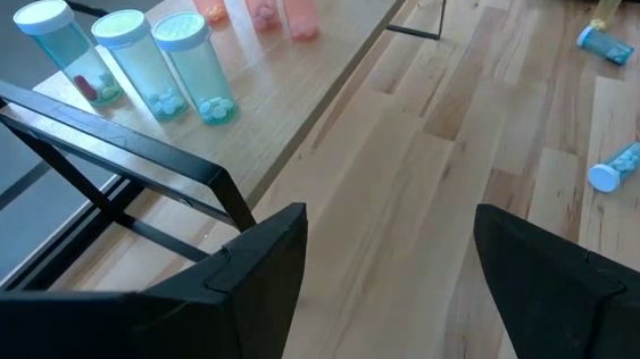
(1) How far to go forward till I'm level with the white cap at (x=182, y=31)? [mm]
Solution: 106 mm
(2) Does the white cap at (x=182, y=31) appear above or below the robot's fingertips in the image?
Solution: above
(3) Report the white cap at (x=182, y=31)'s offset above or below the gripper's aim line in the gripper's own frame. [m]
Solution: up 0.052 m
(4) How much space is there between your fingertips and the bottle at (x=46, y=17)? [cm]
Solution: 22.3 cm
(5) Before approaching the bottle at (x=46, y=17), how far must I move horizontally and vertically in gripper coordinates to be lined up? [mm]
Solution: left 182 mm / up 59 mm
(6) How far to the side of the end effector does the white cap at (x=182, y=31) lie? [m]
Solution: left 0.106 m
